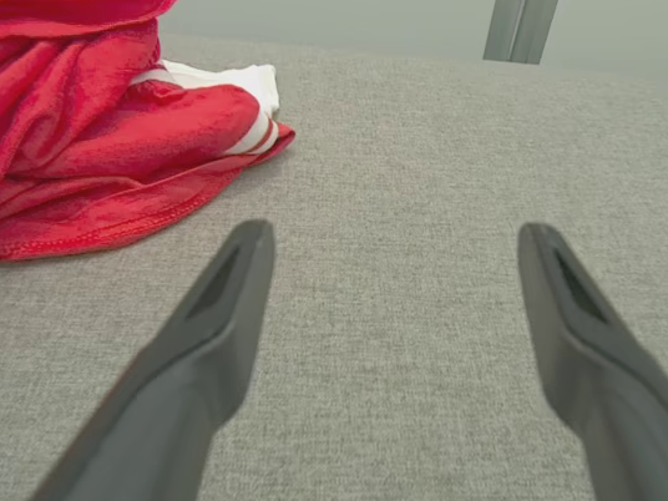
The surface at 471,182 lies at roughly 29.7 cm from the camera.
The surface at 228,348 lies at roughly 8.4 cm from the camera.
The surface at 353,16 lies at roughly 71.6 cm from the camera.
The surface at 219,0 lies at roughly 70.7 cm from the camera.
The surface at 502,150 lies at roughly 32.4 cm from the camera.
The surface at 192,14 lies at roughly 71.9 cm from the camera.
